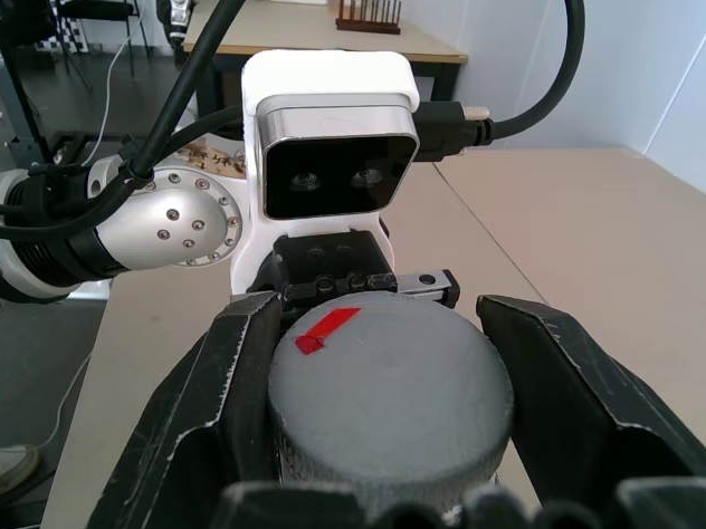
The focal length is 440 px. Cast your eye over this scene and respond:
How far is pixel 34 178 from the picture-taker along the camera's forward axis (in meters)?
0.211

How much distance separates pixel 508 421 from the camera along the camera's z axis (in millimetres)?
77

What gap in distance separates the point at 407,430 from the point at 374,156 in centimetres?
7.2

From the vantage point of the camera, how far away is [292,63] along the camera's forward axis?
4.37 inches

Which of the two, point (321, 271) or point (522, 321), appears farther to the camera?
point (321, 271)

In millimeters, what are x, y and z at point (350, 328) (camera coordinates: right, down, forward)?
(-1, 13, 92)

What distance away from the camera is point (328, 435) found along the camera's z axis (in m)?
0.072

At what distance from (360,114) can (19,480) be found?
1178mm

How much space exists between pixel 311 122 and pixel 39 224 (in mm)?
167

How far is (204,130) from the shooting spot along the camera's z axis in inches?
5.86

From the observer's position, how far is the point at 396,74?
0.116 meters

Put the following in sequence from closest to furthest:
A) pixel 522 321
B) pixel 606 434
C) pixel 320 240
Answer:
pixel 606 434, pixel 522 321, pixel 320 240

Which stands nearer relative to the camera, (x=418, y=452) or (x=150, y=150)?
(x=418, y=452)

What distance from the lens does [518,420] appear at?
0.082 meters

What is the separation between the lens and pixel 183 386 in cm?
6.5

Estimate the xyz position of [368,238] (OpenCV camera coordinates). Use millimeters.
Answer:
(5, -9, 152)

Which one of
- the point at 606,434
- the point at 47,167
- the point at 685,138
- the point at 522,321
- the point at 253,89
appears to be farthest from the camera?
the point at 685,138

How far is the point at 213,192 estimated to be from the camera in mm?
206

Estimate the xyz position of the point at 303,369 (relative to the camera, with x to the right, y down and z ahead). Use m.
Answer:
(-0.009, 0.020, 0.083)

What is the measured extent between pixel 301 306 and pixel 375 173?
45 millimetres

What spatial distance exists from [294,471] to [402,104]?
0.090 m

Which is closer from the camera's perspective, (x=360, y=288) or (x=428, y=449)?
(x=428, y=449)

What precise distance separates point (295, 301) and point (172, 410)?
2.80 inches
